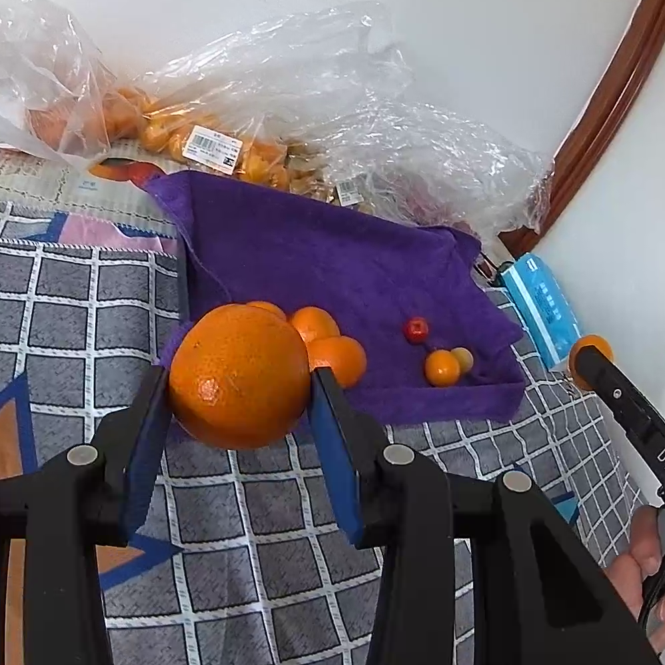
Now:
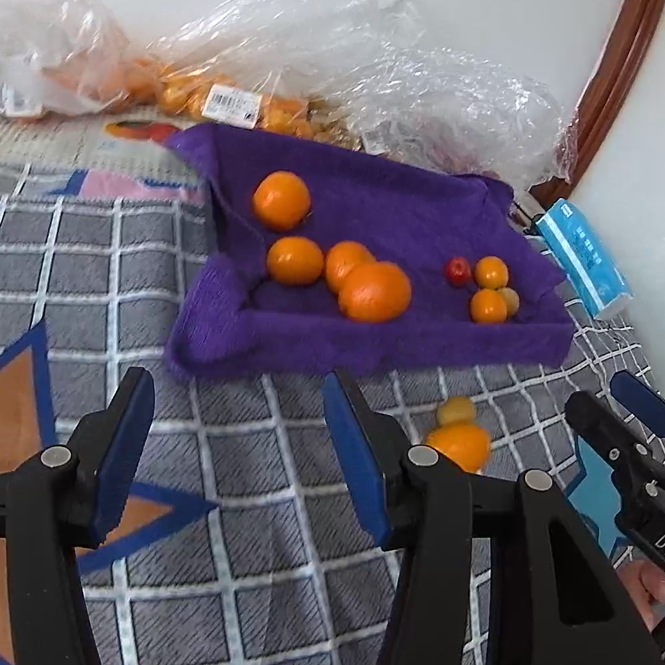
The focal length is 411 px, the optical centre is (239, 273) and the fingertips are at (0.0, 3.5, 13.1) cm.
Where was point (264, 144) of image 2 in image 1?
[239, 196]
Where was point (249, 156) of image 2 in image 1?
[224, 207]
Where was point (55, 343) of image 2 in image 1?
[37, 396]
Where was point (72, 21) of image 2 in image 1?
[61, 64]
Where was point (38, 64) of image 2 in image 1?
[26, 105]
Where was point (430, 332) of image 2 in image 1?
[383, 395]
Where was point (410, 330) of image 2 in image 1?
[364, 397]
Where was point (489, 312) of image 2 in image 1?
[442, 372]
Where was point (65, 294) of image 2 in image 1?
[45, 347]
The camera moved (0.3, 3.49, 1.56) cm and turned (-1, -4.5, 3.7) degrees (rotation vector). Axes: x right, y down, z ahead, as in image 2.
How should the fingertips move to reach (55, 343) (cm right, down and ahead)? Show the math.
Same point in image 1: (37, 396)
Lens distortion: too large to triangulate
Depth by eye ≈ 19.4 cm
Right of the camera ≈ -9.4 cm
Down from the camera ≈ 3.6 cm
From the fingertips = (right, down, depth) - fingertips = (-9.4, 3.6, 19.4) - (0.0, 3.5, 13.1) = (-9.4, 0.1, 6.3) cm
Would the fingertips close on that exact spot? no
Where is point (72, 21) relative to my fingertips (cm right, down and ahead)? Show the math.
Same point in image 1: (61, 64)
Lens distortion: too large to triangulate
Depth by eye ≈ 22.8 cm
Right of the camera ≈ -11.6 cm
Down from the camera ≈ -17.5 cm
From the fingertips = (right, down, depth) - fingertips = (-11.6, -17.5, 22.8) - (0.0, 3.5, 13.1) = (-11.6, -21.0, 9.7) cm
Would the fingertips close on that exact spot? no
